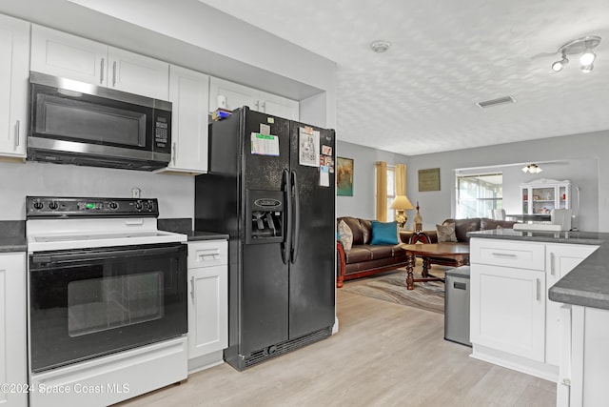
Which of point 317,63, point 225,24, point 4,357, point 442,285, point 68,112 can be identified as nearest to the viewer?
point 4,357

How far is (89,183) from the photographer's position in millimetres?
2379

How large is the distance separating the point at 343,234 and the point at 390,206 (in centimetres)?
291

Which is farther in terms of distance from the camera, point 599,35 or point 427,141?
point 427,141

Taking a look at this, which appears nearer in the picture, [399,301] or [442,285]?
[399,301]

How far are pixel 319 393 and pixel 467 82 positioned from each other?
3499mm

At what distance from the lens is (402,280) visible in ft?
17.2

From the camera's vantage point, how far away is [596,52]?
308 cm

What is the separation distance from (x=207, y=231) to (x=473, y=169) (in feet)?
22.4

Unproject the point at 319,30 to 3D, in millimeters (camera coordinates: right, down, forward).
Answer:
(116, -1359, 2670)

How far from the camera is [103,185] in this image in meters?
2.43

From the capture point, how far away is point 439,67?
341cm

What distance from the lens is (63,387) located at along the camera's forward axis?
1754mm

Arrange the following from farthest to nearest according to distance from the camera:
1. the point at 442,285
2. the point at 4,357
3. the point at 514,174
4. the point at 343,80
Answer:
the point at 514,174
the point at 442,285
the point at 343,80
the point at 4,357

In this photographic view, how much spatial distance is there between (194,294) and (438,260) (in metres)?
4.10

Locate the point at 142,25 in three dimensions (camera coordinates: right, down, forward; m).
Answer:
(-0.97, -1.07, 2.04)

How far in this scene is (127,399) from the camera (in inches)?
77.6

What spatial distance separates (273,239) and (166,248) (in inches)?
28.8

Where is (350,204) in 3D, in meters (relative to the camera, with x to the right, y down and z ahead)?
(0.96, 0.02, 7.05)

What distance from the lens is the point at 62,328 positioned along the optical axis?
174 centimetres

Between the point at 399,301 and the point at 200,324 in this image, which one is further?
the point at 399,301

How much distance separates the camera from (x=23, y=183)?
2.16 meters

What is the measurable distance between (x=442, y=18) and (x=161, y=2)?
1973 millimetres
